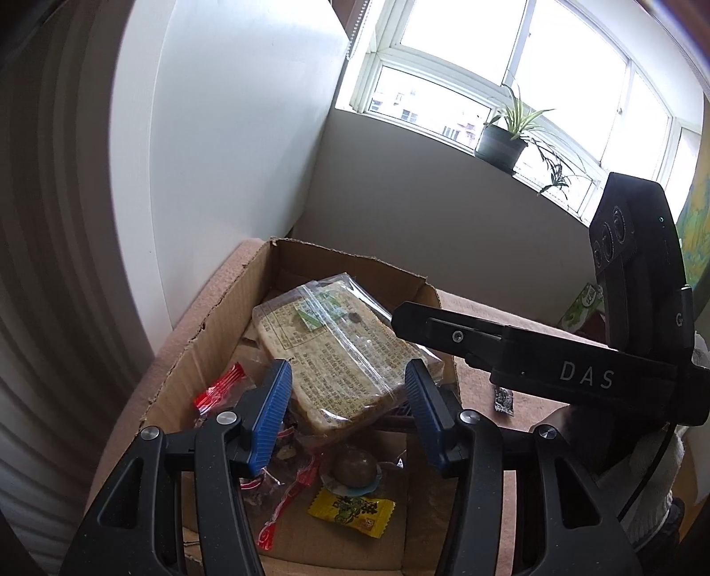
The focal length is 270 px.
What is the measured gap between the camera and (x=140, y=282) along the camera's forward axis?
148 millimetres

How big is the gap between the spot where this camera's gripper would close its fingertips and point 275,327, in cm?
6.7

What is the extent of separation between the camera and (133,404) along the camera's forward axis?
0.144 m

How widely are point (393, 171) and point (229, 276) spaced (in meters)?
0.567

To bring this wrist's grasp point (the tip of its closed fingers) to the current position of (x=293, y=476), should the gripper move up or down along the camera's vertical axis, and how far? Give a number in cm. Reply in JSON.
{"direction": "down", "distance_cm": 7.1}

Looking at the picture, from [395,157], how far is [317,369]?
670 millimetres

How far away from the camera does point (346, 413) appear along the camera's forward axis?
5.52 inches

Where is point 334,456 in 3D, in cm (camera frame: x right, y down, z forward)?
(-1.0, 10.4, 15.2)

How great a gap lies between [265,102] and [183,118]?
0.517ft

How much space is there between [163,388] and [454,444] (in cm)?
13.5

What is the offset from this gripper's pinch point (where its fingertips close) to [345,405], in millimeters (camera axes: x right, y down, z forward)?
(-2, 27, 12)

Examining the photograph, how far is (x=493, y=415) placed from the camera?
0.231 metres

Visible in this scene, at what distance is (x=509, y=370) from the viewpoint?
0.075 m

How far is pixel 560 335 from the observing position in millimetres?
393

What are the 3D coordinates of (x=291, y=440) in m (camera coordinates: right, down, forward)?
(-0.035, 0.087, 0.144)

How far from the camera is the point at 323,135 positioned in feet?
2.120

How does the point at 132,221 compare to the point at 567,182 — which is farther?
the point at 567,182

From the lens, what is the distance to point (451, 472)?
0.201 feet

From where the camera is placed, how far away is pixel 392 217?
2.513ft

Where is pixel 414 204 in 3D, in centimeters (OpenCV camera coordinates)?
(18.3, -25.8, 73.5)

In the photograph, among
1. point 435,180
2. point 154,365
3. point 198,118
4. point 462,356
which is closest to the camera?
point 462,356

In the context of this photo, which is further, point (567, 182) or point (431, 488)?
point (567, 182)

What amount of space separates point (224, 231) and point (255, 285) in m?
0.110

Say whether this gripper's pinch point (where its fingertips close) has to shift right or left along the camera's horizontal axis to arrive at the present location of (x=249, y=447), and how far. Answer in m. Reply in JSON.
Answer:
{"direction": "left", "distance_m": 0.030}

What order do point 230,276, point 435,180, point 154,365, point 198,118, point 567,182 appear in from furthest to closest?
point 435,180, point 567,182, point 230,276, point 154,365, point 198,118

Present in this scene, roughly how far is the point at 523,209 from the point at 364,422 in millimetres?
833

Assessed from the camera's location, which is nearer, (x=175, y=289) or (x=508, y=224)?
(x=175, y=289)
